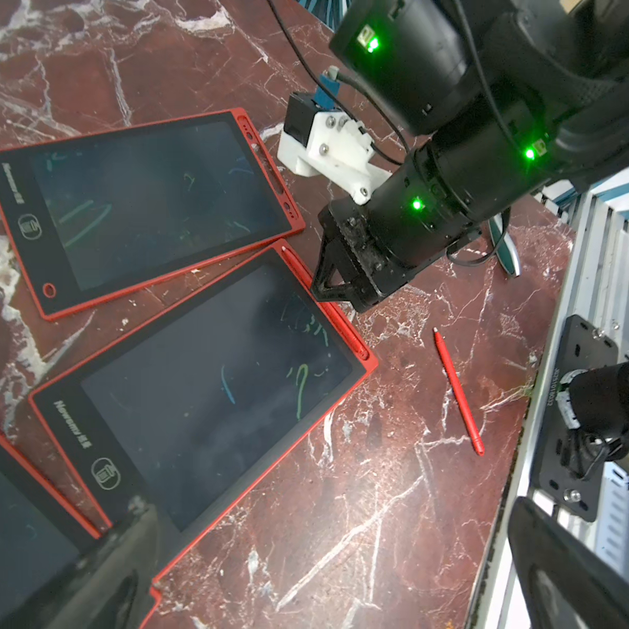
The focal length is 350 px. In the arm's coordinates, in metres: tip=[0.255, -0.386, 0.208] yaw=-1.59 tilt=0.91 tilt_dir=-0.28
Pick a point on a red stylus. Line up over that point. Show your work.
Red stylus: at (440, 344)
Where the gripper would land: (252, 485)
Gap right in the picture ≈ 0.175 m
Gap up in the picture ≈ 0.119 m
Picture right, in the arm's axes = (cos(yaw), sin(yaw)) = (cos(-1.59), sin(-1.59)) = (-0.019, -1.000)
Picture up, in the arm's axes = (-sin(yaw), cos(yaw)) = (1.000, -0.019)
Move = gap right × picture right + gap up × picture up = 0.175 × (-0.019, -1.000) + 0.119 × (1.000, -0.019) = (0.116, -0.177) m
Target = tip + move = (0.255, -0.386) + (0.116, -0.177) = (0.371, -0.563) m
Length of the move = √(0.116² + (-0.177)²) = 0.212 m
Already lined up (within 0.02 m)? 0.212 ≥ 0.02, so no
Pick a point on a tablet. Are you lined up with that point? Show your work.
Tablet: at (129, 206)
Where the gripper would land: (252, 485)
Gap right in the picture ≈ -0.121 m
Gap up in the picture ≈ 0.206 m
Picture right, in the arm's axes = (cos(yaw), sin(yaw)) = (cos(-1.59), sin(-1.59)) = (-0.019, -1.000)
Picture up, in the arm's axes = (-sin(yaw), cos(yaw)) = (1.000, -0.019)
Move = gap right × picture right + gap up × picture up = -0.121 × (-0.019, -1.000) + 0.206 × (1.000, -0.019) = (0.208, 0.117) m
Target = tip + move = (0.255, -0.386) + (0.208, 0.117) = (0.463, -0.269) m
Length of the move = √(0.208² + 0.117²) = 0.239 m
Lined up (within 0.02 m)? 0.239 ≥ 0.02, so no
